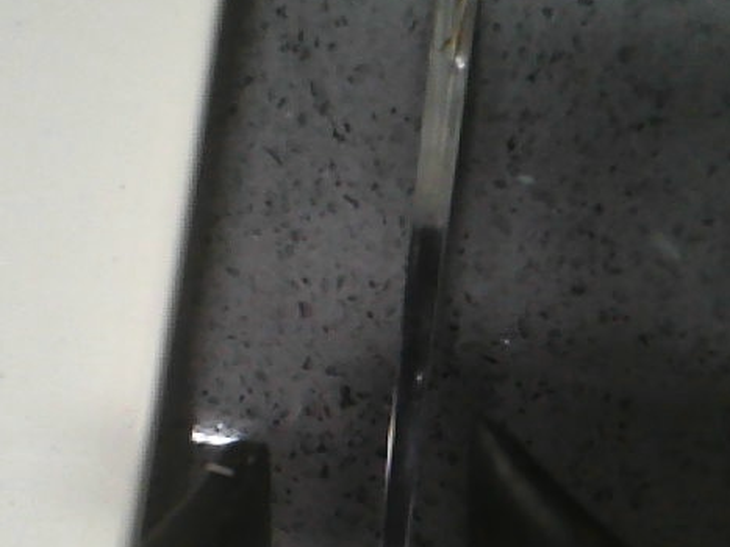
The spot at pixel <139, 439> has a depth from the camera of 16 cm.
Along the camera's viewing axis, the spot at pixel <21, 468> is 16 cm out.
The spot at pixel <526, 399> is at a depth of 16 cm.
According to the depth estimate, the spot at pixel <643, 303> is 16 cm from the camera.
